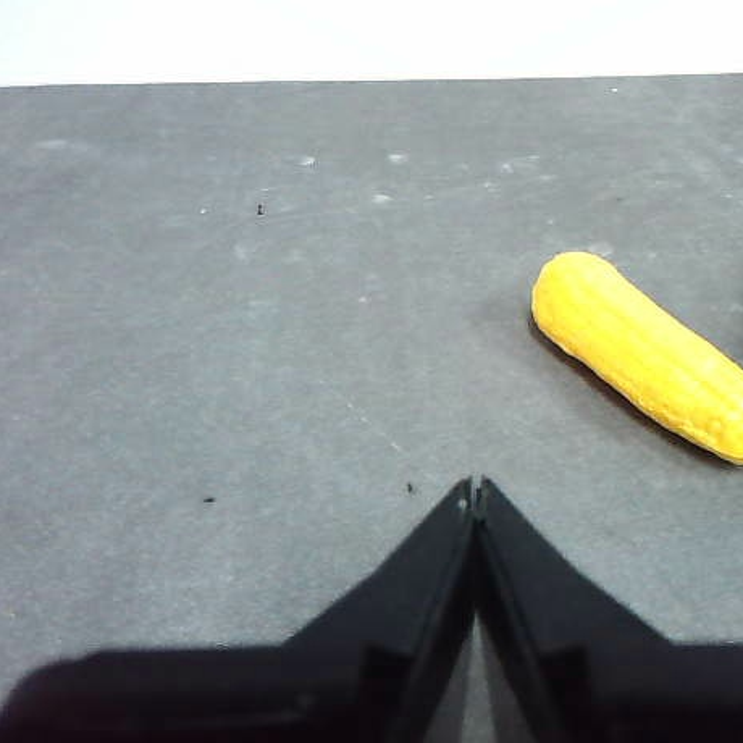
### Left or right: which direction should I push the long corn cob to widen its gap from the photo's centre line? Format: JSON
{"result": "right"}

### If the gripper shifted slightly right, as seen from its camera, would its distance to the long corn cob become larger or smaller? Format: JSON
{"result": "smaller"}

